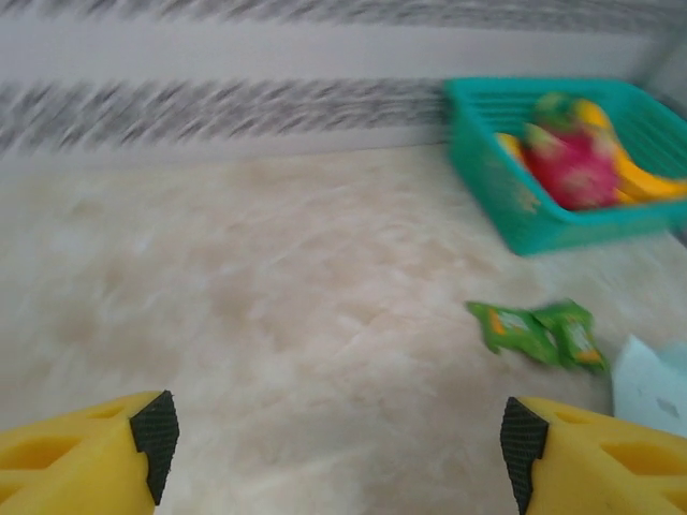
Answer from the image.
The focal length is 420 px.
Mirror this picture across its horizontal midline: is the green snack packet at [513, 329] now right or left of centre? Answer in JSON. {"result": "right"}
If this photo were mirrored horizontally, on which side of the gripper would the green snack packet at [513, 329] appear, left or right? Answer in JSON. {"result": "left"}
